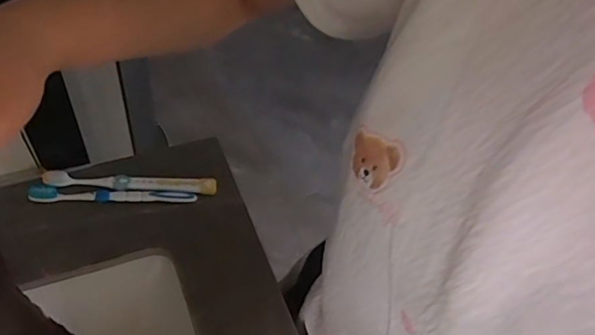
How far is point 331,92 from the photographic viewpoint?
5.661ft

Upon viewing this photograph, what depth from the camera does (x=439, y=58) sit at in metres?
0.240

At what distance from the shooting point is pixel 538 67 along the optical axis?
0.680 ft

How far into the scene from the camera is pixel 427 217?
25.2 centimetres

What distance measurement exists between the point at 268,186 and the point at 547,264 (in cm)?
137.9

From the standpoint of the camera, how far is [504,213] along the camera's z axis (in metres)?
0.211

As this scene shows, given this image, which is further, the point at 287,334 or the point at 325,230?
the point at 325,230

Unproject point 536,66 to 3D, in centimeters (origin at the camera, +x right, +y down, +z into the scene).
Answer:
(8.6, -3.6, 20.8)

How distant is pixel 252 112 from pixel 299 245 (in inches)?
17.15

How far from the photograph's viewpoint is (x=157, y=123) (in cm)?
146.3

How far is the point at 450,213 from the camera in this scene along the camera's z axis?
0.241 metres

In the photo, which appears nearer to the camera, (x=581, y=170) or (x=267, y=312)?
(x=581, y=170)

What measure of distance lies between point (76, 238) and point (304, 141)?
1.186 metres

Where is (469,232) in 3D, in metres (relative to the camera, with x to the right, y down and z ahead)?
(0.070, 0.028, 0.225)

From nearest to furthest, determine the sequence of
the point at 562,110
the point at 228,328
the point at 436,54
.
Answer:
the point at 562,110, the point at 436,54, the point at 228,328

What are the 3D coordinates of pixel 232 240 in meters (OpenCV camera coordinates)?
(-0.070, 0.077, 0.531)

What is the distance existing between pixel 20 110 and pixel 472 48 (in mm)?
192

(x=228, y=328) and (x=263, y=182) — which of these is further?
(x=263, y=182)

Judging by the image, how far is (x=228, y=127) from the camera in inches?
62.34

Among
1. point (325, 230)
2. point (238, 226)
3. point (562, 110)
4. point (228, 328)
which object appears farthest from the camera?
point (325, 230)

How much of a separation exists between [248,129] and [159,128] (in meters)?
0.287

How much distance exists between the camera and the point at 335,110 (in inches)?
67.93

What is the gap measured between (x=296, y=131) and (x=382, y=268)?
1.373 meters
